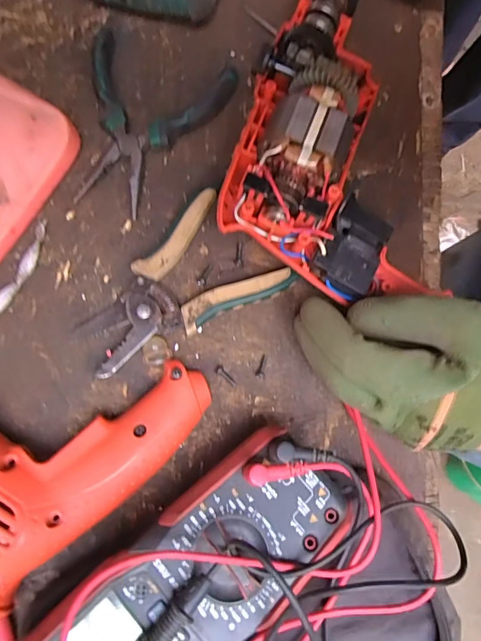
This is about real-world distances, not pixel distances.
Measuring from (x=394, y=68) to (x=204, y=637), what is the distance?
0.432 m

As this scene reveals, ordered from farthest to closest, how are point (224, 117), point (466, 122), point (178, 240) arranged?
point (466, 122)
point (224, 117)
point (178, 240)

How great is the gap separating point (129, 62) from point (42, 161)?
4.78 inches

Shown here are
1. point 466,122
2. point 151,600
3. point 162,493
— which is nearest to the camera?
point 151,600

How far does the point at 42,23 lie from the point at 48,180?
0.159 m

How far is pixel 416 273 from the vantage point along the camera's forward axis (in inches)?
13.15

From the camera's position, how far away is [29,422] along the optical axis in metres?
0.288

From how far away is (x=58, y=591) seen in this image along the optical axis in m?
0.248

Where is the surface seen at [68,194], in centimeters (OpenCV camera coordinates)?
(-12.9, -9.5, 32.8)

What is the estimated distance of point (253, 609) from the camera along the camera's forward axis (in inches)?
9.15

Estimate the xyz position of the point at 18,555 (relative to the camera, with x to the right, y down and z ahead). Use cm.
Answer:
(-12.1, 12.8, 23.9)

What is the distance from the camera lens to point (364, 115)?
325 mm

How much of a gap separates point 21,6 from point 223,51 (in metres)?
0.175

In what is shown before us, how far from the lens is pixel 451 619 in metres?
0.252

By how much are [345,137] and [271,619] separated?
0.957 feet

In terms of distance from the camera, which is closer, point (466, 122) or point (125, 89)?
point (125, 89)

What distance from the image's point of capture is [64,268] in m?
0.313

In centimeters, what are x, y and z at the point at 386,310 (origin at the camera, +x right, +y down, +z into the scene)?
(8.7, -0.6, 26.0)

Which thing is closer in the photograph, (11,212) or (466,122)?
(11,212)

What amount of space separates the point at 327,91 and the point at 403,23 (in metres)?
0.166

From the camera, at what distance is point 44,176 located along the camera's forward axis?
12.31 inches

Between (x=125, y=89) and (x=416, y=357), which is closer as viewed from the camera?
(x=416, y=357)

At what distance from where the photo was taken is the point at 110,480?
0.261m
